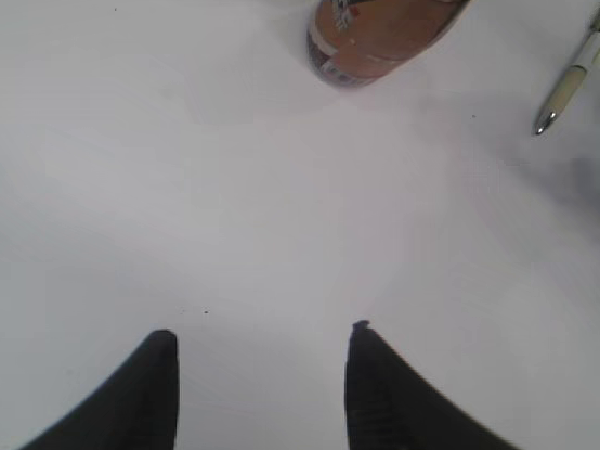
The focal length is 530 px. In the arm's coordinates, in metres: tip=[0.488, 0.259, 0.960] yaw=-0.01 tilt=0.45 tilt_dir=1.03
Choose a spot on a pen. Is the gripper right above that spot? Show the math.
Pen: at (589, 55)
Where the gripper would land: (180, 286)
Offset right in the image ≈ 0.272 m
Offset up in the image ≈ 0.154 m
Image right, in the arm's axes = (cos(yaw), sin(yaw)) = (cos(-0.01), sin(-0.01)) = (1.000, -0.010)
Image up, in the arm's axes = (-sin(yaw), cos(yaw)) = (0.010, 1.000)
Move = offset right * image right + offset up * image up = 0.272 * (1.000, -0.010) + 0.154 * (0.010, 1.000) = (0.274, 0.151) m
Goal = tip + move = (0.488, 0.259) + (0.274, 0.151) = (0.762, 0.410) m
Distance to move = sqrt(0.274^2 + 0.151^2) = 0.313 m
Lined up (within 0.02 m)? 0.313 >= 0.02, so no
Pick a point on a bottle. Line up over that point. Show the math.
Bottle: at (367, 28)
Where the gripper would land: (180, 286)
Offset right in the image ≈ 0.079 m
Offset up in the image ≈ 0.128 m
Image right, in the arm's axes = (cos(yaw), sin(yaw)) = (cos(-0.01), sin(-0.01)) = (1.000, -0.010)
Image up, in the arm's axes = (-sin(yaw), cos(yaw)) = (0.010, 1.000)
Move = offset right * image right + offset up * image up = 0.079 * (1.000, -0.010) + 0.128 * (0.010, 1.000) = (0.080, 0.127) m
Goal = tip + move = (0.488, 0.259) + (0.080, 0.127) = (0.568, 0.386) m
Distance to move = sqrt(0.080^2 + 0.127^2) = 0.150 m
Lined up already (within 0.02 m)? 0.150 >= 0.02, so no
